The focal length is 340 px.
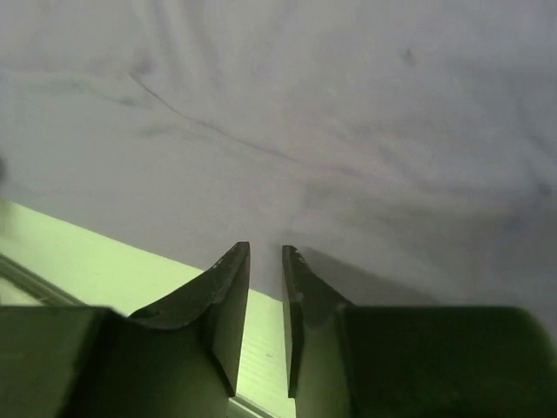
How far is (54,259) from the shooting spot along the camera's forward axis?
1.020 feet

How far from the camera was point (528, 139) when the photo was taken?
10.8 centimetres

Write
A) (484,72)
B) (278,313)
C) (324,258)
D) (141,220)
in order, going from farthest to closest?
(141,220) → (278,313) → (324,258) → (484,72)

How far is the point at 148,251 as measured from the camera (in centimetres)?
23.1

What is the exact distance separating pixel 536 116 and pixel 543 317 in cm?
6.9

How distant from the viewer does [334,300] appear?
8.4 centimetres

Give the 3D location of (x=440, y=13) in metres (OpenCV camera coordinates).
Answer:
(0.054, -0.067, 0.113)

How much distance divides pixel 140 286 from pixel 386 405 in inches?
9.63

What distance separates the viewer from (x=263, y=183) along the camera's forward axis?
167mm

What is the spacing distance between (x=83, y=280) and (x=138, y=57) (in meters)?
0.199

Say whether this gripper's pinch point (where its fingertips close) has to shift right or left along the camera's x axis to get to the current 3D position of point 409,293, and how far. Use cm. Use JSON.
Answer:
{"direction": "right", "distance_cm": 6.1}

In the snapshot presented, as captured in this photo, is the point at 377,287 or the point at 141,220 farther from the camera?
the point at 141,220

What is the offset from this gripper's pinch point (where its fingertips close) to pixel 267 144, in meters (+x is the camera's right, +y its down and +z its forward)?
(0.001, -0.049, 0.011)

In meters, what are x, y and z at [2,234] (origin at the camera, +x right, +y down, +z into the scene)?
(-0.299, 0.022, 0.365)

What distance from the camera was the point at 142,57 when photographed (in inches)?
7.49

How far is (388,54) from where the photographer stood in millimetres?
124

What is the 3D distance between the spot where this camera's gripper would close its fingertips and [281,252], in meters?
0.024

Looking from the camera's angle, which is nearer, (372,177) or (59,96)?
(372,177)

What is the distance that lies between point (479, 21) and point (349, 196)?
0.074 meters

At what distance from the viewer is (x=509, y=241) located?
117 millimetres

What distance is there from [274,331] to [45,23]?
0.255 m

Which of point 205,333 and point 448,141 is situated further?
point 448,141

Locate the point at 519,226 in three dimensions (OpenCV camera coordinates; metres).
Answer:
(0.081, 0.004, 0.114)

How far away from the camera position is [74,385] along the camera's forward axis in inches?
1.25

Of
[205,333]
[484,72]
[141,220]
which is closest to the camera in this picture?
[205,333]

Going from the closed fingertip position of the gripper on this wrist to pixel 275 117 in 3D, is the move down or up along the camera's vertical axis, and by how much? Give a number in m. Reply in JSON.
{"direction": "up", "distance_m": 0.060}

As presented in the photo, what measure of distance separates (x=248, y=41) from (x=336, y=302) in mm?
124
